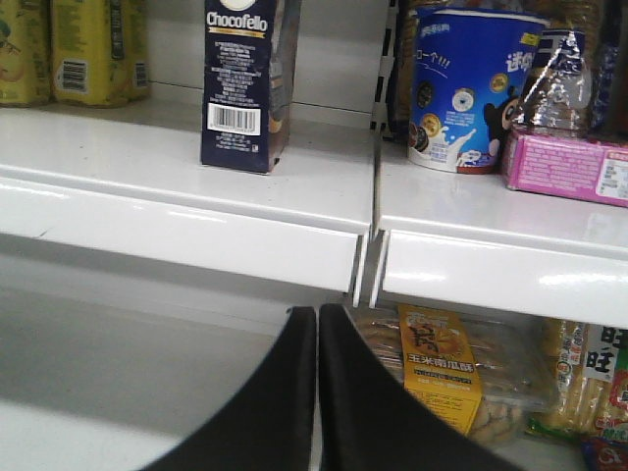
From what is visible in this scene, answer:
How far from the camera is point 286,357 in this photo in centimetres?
8.9

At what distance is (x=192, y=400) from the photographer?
53.5cm

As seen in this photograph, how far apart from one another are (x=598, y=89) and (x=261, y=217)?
35.7 centimetres

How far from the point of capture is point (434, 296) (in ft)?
0.701

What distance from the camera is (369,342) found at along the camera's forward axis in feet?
1.703

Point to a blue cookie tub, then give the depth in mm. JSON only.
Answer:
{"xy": [470, 88], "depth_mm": 330}

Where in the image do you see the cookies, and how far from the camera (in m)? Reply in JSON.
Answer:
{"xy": [243, 82], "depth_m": 0.275}

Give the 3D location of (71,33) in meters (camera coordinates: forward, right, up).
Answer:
(0.440, -0.221, 0.170)

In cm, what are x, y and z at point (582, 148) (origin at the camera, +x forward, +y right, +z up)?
(29.2, 16.1, 4.3)

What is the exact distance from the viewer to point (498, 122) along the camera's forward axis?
341 mm

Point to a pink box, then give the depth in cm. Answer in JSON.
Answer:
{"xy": [569, 162], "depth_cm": 29.5}

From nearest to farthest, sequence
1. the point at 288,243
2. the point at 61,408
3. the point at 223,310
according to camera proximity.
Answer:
the point at 288,243 < the point at 61,408 < the point at 223,310

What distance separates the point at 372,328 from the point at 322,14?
1.155 feet

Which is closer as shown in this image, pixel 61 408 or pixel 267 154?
pixel 267 154

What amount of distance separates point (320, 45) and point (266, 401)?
1.685 ft

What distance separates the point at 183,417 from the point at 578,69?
1.658 ft

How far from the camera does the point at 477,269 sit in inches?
8.27

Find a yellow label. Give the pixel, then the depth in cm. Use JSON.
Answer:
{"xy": [442, 368], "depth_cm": 48.0}

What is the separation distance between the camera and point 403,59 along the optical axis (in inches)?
18.14

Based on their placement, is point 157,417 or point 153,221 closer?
point 153,221

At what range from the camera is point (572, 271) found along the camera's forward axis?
0.673 ft
